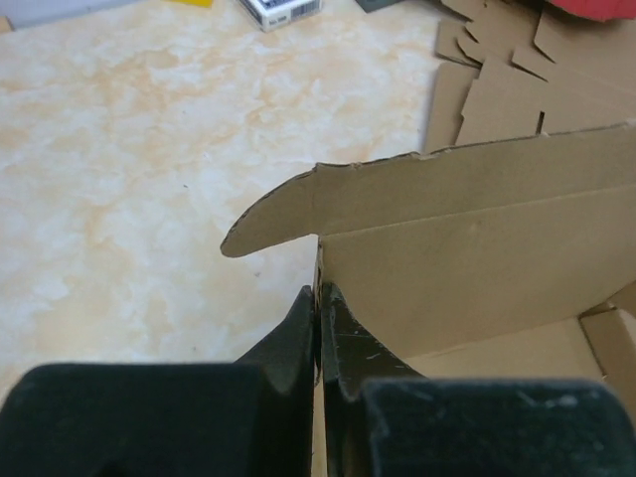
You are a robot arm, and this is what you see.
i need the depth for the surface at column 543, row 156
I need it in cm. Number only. 11.8
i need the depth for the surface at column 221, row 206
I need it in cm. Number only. 32.1
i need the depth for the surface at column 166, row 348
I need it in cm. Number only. 27.4
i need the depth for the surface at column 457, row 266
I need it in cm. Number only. 16.4
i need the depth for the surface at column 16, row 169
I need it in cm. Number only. 32.2
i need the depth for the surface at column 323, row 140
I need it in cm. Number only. 35.6
